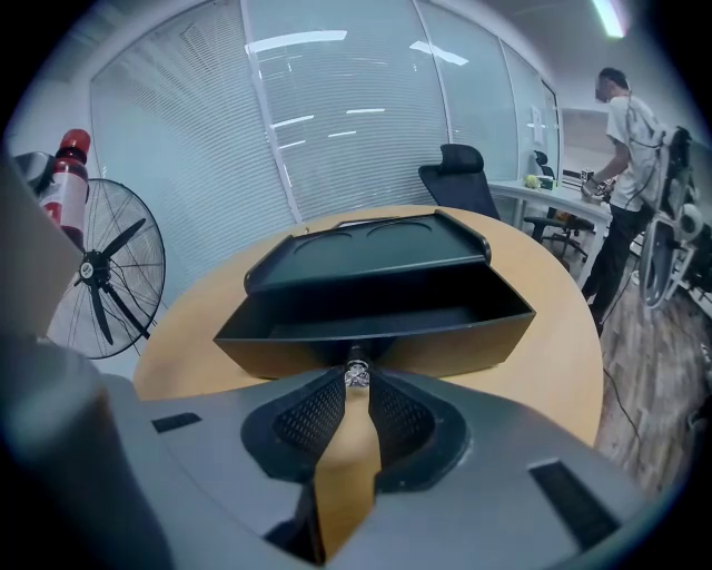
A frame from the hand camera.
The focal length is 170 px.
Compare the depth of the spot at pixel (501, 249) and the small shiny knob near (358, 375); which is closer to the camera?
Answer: The small shiny knob near (358, 375), I think.
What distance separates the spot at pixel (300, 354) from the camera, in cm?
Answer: Around 12.0 cm.
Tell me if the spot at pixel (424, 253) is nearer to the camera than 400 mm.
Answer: yes
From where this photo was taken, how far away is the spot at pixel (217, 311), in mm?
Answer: About 273 mm.
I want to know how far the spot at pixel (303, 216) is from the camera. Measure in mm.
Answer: Somewhere near 849 mm.
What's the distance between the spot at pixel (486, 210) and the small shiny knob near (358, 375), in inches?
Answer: The distance is about 46.5 in.
